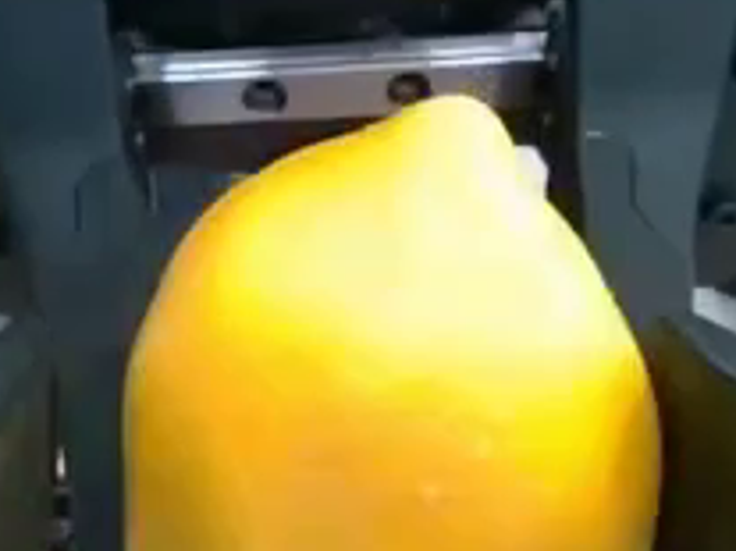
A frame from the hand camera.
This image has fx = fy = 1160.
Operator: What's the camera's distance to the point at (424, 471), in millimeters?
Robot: Around 99 mm
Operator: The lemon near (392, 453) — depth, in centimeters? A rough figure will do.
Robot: Around 10 cm
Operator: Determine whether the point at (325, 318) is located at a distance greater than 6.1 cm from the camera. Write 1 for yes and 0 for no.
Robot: 1
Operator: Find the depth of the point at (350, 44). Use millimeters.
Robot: Around 162 mm
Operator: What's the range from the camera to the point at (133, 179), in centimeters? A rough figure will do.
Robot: Around 14 cm
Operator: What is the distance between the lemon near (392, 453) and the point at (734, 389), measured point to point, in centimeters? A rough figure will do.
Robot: Around 3 cm
